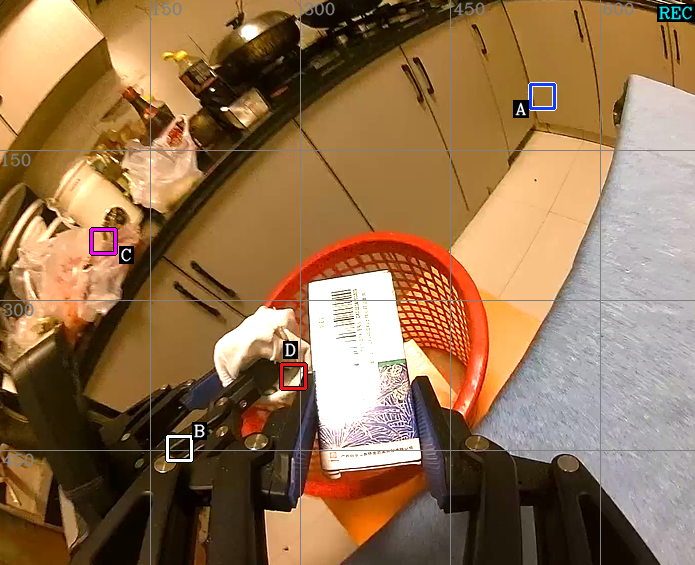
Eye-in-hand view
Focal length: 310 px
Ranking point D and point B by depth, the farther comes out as point D.
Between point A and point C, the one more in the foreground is point C.
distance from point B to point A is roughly 170 centimetres
